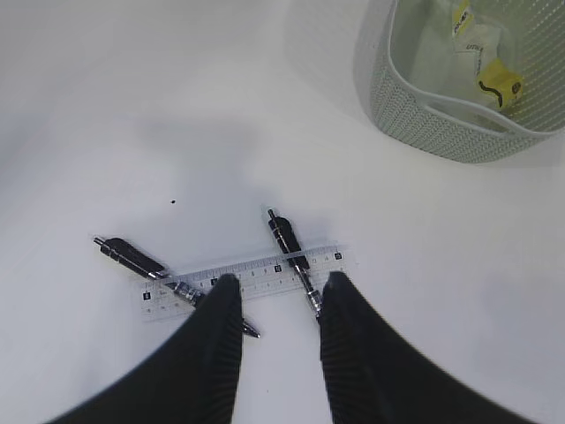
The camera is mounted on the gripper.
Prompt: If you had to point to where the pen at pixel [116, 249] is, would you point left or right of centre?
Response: Left

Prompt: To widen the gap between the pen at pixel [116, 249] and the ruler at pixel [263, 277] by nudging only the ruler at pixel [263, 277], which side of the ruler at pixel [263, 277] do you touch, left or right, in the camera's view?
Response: Left

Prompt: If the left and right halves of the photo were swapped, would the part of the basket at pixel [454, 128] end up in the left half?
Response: Yes

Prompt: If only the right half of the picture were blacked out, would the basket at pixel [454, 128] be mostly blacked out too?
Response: Yes

